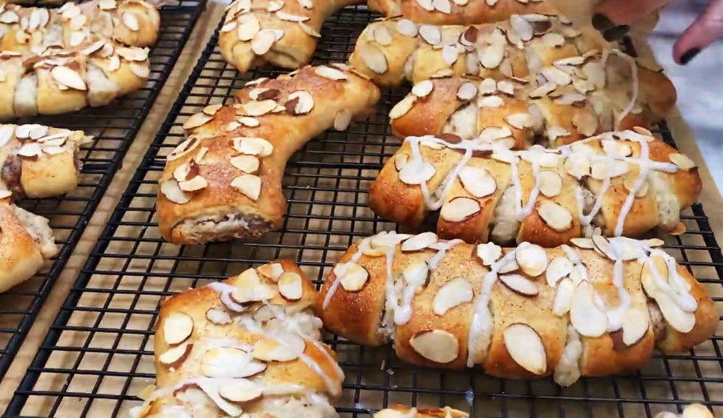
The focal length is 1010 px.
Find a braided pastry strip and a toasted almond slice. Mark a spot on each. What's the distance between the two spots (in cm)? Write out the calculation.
Braided pastry strip: pixel (518, 305), depth ≈ 32.1 cm
Toasted almond slice: pixel (230, 363), depth ≈ 30.9 cm
Difference in the image plane ≈ 9.2 cm
Depth difference = 32.1 - 30.9 = 1.2 cm
Straight-line distance = √(difference in the image plane² + depth difference²) = √(9.2² + 1.2²) = 9.3 cm
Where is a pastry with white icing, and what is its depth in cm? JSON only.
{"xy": [538, 187], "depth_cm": 35.8}
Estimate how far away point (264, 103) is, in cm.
40.4
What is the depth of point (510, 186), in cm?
35.9
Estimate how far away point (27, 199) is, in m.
0.399
